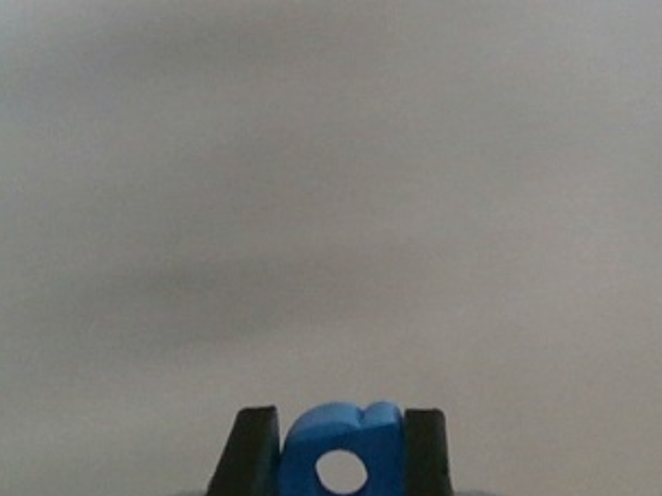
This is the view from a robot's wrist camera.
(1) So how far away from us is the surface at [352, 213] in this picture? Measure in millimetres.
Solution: The surface at [352, 213] sits about 309 mm away.
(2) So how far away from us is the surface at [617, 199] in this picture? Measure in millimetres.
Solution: The surface at [617, 199] sits about 297 mm away.
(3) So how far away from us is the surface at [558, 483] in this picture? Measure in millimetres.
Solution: The surface at [558, 483] sits about 342 mm away.
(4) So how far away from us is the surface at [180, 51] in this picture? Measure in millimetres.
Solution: The surface at [180, 51] sits about 293 mm away.
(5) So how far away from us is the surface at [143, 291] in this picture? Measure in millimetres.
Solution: The surface at [143, 291] sits about 328 mm away.
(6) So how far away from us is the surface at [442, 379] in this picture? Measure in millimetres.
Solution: The surface at [442, 379] sits about 330 mm away.
